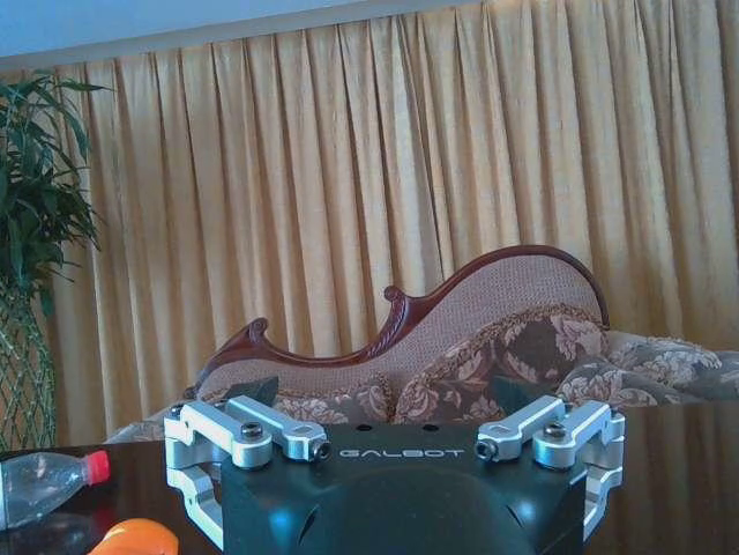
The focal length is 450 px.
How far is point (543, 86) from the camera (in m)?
2.277
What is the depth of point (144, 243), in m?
2.420
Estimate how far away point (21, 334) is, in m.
1.779
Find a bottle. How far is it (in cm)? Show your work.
Location: (47, 481)
Edge pixels: (45, 452), (57, 508)
Span in pixels = sqrt((57 - 45)^2 + (508 - 452)^2) = 57 px
Physical span: about 5.7 cm
Distance = focal length * physical span / span in pixels = 450 * 5.7 / 57 = 45.0 cm
